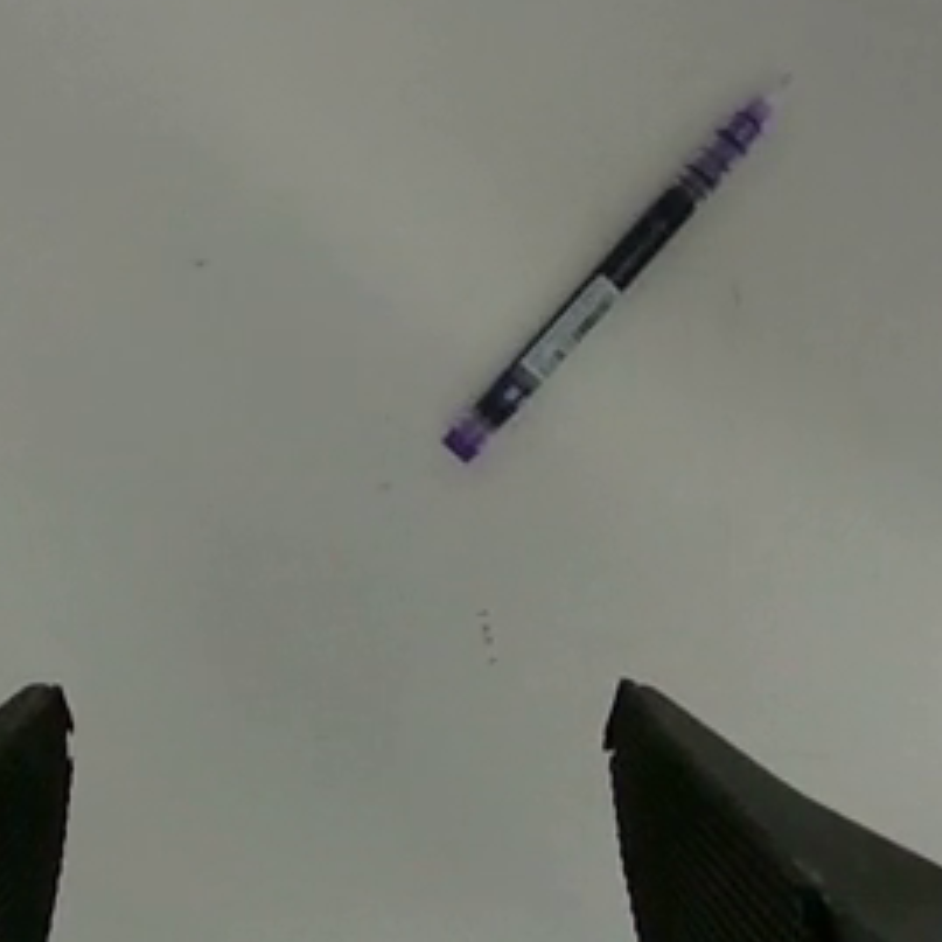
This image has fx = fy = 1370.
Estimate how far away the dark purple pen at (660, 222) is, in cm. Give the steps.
Actual size ~ 12.3 cm
Opposite edges: (453, 454), (787, 80)
Apparent size = sqrt((787 - 453)**2 + (454 - 80)**2) = 501 px
Depth = focal length * actual size / apparent size = 1370 * 12.3 / 501 = 33.6 cm
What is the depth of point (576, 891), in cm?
34.3
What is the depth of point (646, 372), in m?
0.341
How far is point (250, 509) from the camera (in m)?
0.371
